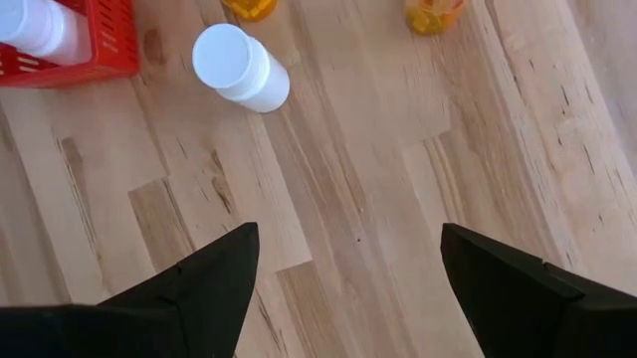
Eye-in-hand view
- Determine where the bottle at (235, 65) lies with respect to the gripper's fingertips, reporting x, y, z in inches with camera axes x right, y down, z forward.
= (-2.3, -3.2, 2.6)
